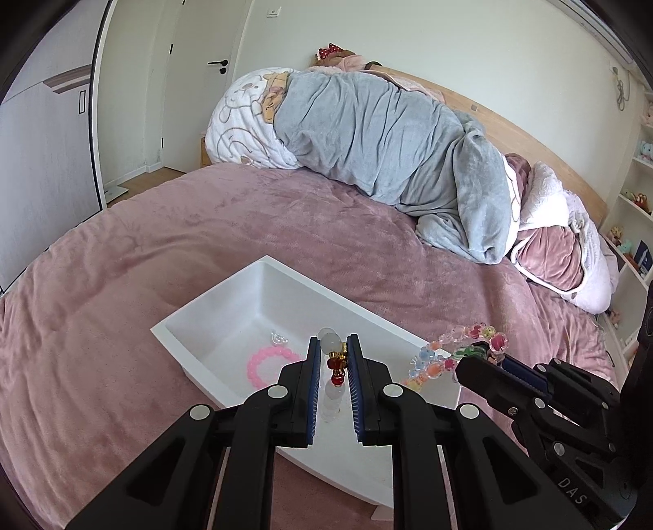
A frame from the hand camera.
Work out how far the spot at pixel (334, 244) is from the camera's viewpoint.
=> 553mm
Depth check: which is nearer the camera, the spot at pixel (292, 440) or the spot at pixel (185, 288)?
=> the spot at pixel (292, 440)
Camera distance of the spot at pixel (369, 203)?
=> 767mm
